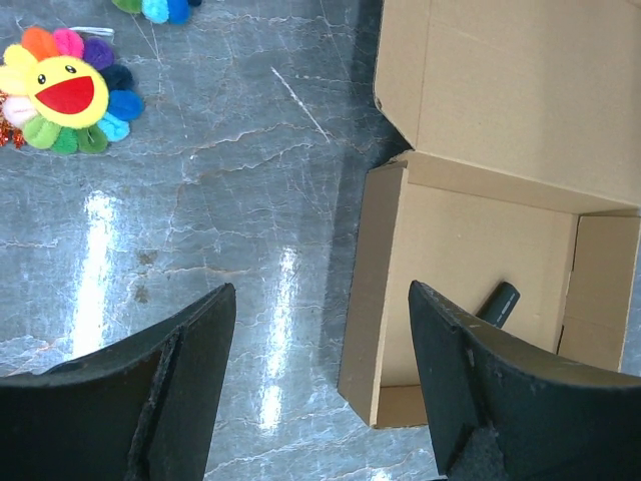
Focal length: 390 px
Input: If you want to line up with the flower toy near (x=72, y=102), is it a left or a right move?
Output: From what I can see, left.
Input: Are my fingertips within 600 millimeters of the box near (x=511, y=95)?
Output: yes
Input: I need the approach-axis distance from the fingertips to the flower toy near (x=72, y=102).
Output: It's 125 millimeters.
